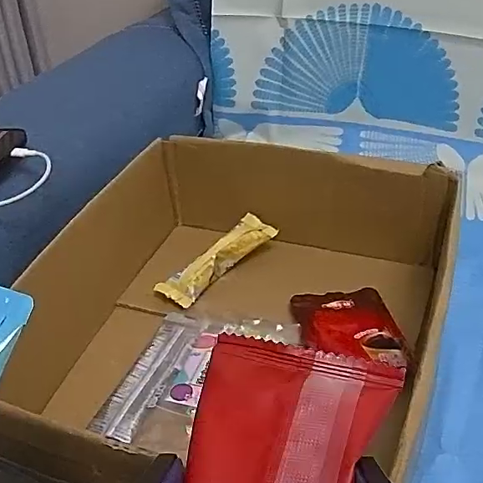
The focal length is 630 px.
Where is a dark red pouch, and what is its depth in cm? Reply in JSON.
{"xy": [345, 320], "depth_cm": 50.8}
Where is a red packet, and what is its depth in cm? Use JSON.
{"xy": [287, 466], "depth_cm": 14.0}
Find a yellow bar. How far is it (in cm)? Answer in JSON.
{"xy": [220, 257], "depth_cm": 55.9}
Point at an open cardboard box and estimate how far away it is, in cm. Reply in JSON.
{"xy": [441, 282], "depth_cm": 40.5}
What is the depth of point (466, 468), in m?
0.44
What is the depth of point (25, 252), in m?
0.52
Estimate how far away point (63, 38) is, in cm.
113.0
